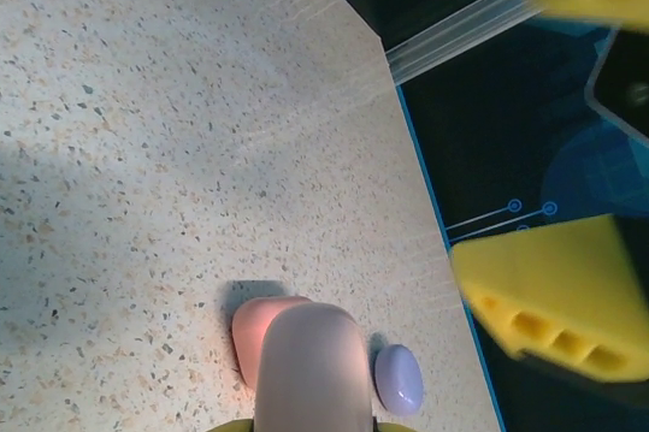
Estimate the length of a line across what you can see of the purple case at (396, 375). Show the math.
Real span ≈ 4.9 cm
Edge pixels: (389, 345), (407, 416)
Apparent span = √((407 - 389)² + (416 - 345)²) = 73 px
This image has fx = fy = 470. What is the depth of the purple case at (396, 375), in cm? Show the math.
Depth = focal length · real span / apparent span = 470 · 4.9 / 73 = 31.5 cm
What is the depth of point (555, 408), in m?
0.61
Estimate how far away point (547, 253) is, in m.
0.15
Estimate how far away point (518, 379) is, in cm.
62.8
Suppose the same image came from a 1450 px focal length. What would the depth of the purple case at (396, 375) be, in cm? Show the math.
Depth = focal length · real span / apparent span = 1450 · 4.9 / 73 = 97.3 cm
